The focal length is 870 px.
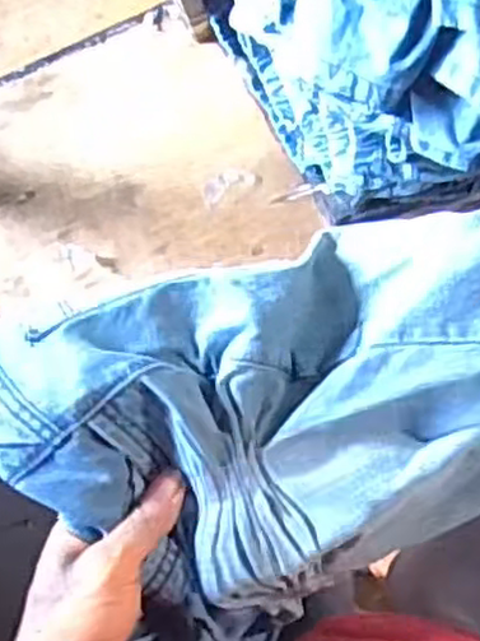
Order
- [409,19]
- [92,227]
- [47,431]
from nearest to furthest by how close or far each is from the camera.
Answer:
1. [47,431]
2. [409,19]
3. [92,227]

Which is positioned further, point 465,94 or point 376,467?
point 465,94

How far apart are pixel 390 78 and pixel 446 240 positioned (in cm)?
40.1

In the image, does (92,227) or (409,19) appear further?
(92,227)

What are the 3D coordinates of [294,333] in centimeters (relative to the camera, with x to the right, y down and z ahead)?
(3.1, 0.7, 48.5)

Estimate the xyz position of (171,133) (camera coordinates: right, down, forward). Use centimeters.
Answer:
(-10.5, -29.5, 143.9)

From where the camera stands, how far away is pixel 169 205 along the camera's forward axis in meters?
1.43

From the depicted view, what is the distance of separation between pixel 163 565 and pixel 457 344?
195 millimetres

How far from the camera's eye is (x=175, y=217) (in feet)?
4.66

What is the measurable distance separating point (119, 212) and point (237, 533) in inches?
41.15

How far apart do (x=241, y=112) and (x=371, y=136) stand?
0.28m

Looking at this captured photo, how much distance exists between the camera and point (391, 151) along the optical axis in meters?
1.23

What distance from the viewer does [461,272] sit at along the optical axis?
480 mm

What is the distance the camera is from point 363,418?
454mm

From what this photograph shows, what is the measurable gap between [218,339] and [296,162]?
38.63 inches

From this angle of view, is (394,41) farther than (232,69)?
No

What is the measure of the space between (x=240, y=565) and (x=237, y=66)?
1103 millimetres

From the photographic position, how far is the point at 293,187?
1.44 meters

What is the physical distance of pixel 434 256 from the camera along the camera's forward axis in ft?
1.62

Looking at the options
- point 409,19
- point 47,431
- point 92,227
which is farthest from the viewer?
point 92,227

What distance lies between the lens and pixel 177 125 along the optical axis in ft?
4.72

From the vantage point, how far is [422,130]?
91.4cm

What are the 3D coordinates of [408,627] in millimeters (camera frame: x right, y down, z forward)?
(100, 184, 499)
